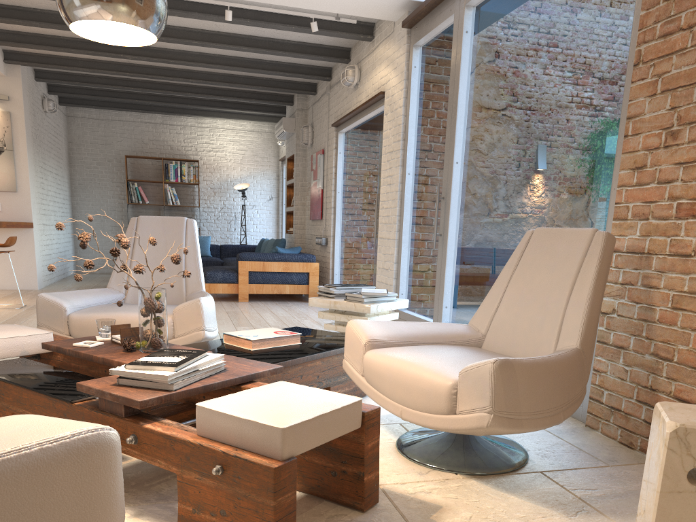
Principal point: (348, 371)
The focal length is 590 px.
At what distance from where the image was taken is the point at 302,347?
3065mm

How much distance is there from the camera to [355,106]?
6799 millimetres

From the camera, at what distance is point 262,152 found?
467 inches

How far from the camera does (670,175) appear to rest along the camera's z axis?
8.17 feet

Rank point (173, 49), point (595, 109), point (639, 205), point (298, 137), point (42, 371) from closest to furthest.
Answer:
point (42, 371) → point (639, 205) → point (595, 109) → point (173, 49) → point (298, 137)

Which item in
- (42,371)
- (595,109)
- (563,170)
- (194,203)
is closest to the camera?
(42,371)

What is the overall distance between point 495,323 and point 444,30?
3.15 m

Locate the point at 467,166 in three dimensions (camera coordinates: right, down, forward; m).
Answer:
(0.90, -1.53, 4.43)

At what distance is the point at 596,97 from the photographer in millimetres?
3058

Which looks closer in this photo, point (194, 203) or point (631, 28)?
point (631, 28)

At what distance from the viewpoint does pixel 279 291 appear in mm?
7900

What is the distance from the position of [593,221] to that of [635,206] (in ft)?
1.41

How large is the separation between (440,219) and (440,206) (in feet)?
0.67

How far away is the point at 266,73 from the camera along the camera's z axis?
7.64 m

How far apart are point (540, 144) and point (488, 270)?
0.92m

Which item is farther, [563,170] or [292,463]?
[563,170]

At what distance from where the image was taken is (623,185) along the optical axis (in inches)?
108

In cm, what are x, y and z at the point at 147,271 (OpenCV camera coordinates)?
(-137, -68, 406)

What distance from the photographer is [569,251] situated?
2626 millimetres

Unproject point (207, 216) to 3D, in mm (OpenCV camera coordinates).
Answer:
(-2808, -3100, 11854)

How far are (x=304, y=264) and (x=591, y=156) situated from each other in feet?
16.8

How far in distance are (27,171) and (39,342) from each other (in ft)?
20.8

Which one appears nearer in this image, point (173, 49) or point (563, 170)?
point (563, 170)
